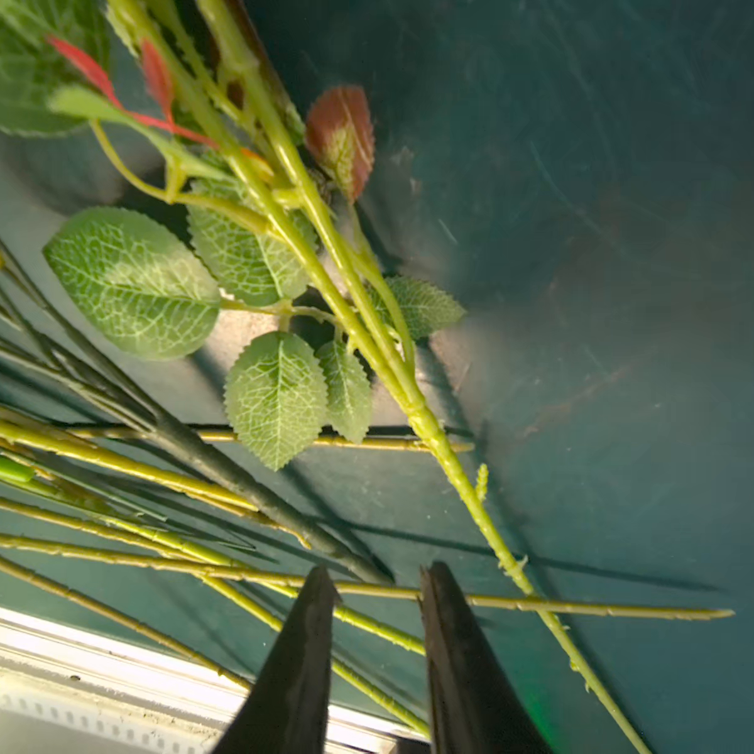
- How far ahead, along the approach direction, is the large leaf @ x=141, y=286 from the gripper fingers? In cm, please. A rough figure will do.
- 4cm.
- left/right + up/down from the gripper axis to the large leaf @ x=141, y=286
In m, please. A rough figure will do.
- Left: 0.06m and up: 0.06m.
